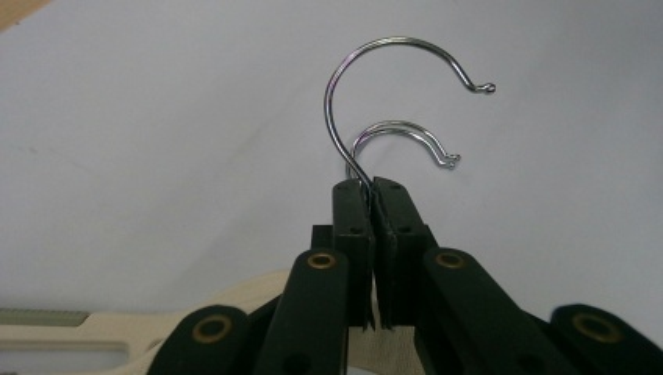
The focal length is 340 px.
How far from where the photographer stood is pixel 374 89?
19.2 centimetres

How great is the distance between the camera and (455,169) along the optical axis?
0.558 ft

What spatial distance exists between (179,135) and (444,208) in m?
0.143

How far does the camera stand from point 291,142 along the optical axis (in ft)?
0.586

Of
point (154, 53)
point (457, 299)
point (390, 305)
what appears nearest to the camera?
point (457, 299)

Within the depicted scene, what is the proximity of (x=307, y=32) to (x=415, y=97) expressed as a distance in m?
0.082

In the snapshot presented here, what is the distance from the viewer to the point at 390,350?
0.111 meters

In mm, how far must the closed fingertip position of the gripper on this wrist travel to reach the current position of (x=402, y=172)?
64

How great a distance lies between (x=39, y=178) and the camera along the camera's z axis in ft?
0.568

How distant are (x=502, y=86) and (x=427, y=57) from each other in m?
0.046

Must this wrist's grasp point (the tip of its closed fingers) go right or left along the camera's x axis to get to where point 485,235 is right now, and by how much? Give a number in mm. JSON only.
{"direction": "right", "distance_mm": 61}

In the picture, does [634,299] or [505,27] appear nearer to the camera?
[634,299]

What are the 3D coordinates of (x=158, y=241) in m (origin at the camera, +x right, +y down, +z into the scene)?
(-0.081, 0.025, 0.158)

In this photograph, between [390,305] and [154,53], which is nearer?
[390,305]

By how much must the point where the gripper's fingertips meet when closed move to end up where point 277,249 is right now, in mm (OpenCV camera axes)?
(-34, 21, 41)

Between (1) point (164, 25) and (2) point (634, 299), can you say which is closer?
(2) point (634, 299)

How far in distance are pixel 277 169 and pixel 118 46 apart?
13.9cm

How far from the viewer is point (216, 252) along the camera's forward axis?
6.10 inches

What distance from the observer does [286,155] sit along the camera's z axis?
17.5 centimetres

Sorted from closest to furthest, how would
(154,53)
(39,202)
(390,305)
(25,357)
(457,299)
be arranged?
1. (457,299)
2. (390,305)
3. (25,357)
4. (39,202)
5. (154,53)

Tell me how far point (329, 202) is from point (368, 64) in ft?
0.297

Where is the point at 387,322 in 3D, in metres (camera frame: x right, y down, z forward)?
(0.013, 0.033, 0.083)

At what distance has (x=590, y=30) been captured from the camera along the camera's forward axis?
0.680 ft

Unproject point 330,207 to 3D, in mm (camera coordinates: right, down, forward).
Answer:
(-1, 9, 163)

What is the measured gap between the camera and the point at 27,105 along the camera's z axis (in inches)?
7.61

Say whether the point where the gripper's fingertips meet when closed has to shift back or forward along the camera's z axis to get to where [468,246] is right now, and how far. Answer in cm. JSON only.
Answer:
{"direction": "forward", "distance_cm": 4.0}

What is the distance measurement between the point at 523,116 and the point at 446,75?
0.155 ft
